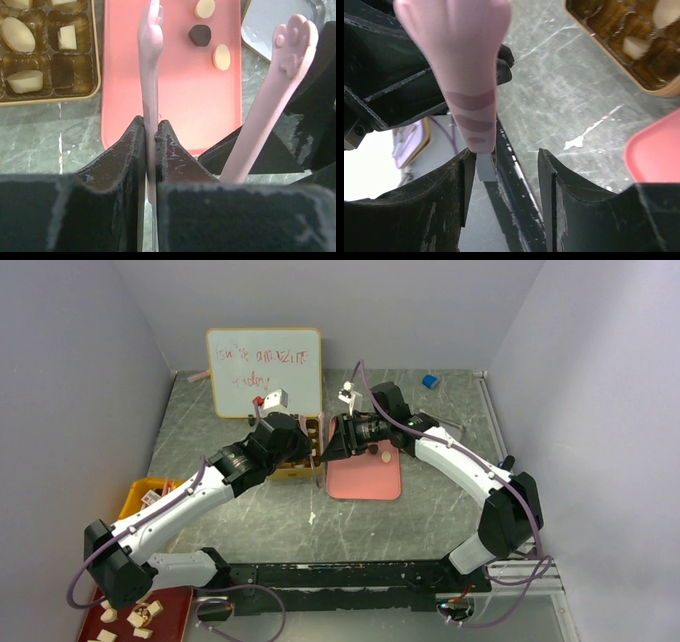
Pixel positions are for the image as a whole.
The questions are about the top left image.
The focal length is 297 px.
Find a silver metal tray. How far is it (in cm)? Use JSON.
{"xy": [281, 5], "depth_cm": 53.9}
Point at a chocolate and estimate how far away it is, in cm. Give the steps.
Location: (199, 34)
Edges: (188, 36), (210, 36)
Apparent size = 210 - 188 = 22 px
Physical size ≈ 3.3 cm
Depth = focal length · physical size / apparent size = 297 · 3.3 / 22 = 44.5 cm
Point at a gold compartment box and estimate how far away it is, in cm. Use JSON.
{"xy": [71, 6], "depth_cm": 32.6}
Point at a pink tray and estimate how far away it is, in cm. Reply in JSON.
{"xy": [178, 108], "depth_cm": 41.8}
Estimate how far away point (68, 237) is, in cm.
3.6
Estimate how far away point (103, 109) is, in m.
0.357
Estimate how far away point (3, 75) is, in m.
0.296
